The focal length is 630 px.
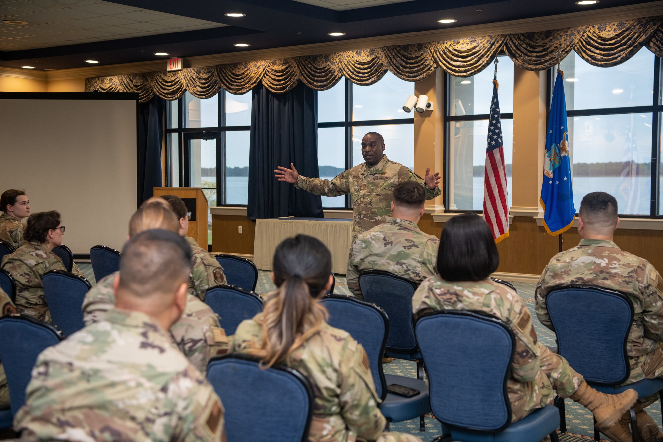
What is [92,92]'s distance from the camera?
10805 millimetres

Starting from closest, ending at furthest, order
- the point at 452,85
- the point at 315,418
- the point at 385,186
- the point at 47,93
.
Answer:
the point at 315,418 → the point at 385,186 → the point at 452,85 → the point at 47,93

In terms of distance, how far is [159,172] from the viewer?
11555mm

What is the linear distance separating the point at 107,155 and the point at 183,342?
9384 millimetres

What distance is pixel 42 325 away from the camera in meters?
2.25

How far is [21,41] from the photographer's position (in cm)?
1031

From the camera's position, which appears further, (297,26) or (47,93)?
(47,93)

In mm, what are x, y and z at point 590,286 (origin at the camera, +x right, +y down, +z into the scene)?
(1144, 291, 2781)

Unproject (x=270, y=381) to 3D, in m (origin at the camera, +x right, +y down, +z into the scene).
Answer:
(-0.16, 0.42, 1.65)

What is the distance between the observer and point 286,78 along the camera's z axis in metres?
9.80

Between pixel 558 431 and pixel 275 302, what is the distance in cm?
229

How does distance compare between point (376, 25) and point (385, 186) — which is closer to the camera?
point (385, 186)

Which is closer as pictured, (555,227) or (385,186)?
(385,186)

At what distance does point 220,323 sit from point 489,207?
4.95 metres

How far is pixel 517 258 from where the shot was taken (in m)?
8.24

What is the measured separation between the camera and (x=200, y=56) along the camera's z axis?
10750 millimetres

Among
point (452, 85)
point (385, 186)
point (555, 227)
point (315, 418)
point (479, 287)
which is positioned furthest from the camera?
point (452, 85)

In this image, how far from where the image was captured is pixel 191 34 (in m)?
9.45

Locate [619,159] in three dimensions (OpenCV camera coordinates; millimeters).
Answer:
(3621, -767, 7934)

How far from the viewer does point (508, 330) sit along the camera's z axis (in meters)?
2.19

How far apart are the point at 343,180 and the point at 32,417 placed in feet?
14.9

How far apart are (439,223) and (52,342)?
7068 mm

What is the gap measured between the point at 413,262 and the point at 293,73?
671 centimetres
